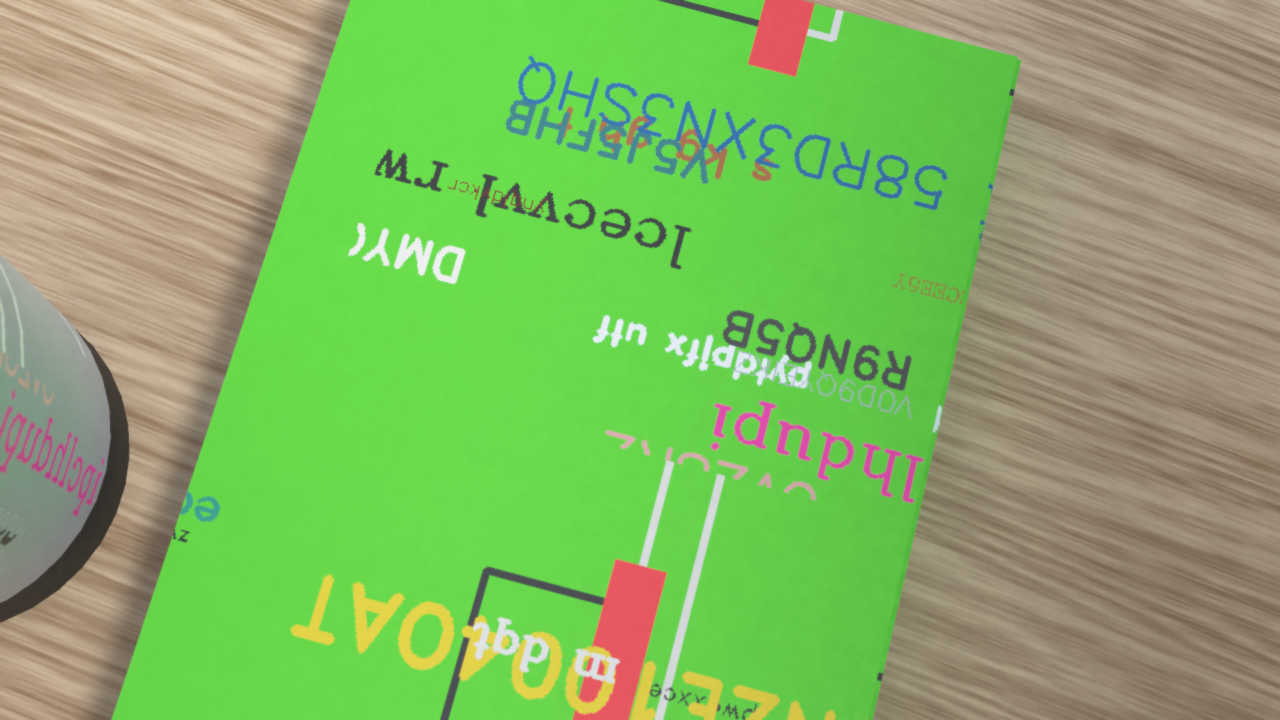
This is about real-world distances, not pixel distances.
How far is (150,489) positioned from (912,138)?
0.507 ft

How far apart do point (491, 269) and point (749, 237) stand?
47mm

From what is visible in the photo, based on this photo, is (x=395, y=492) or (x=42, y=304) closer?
(x=42, y=304)

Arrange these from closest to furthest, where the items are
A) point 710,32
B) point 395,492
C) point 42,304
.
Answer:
point 42,304, point 395,492, point 710,32

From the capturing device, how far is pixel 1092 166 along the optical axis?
1.147ft

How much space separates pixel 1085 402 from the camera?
338 mm

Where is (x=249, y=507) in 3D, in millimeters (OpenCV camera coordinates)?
(-67, 25, 307)

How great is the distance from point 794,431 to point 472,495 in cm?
5.8

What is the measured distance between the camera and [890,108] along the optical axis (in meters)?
0.330

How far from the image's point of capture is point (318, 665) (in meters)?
0.301

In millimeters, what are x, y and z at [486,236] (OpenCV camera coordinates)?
(-28, -22, 320)

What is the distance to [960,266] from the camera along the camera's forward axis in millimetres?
323

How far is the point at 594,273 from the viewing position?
0.319 metres

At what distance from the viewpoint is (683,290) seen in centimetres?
31.9

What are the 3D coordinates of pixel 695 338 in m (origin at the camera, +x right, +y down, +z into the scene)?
(0.010, -0.004, 0.317)

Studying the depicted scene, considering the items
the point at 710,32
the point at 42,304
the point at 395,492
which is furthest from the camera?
the point at 710,32

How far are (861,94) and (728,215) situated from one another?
0.114ft

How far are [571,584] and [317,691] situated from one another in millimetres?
46

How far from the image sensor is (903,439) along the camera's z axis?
315 millimetres

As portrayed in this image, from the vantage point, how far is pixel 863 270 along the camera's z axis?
322 millimetres

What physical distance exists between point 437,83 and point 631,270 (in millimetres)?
50
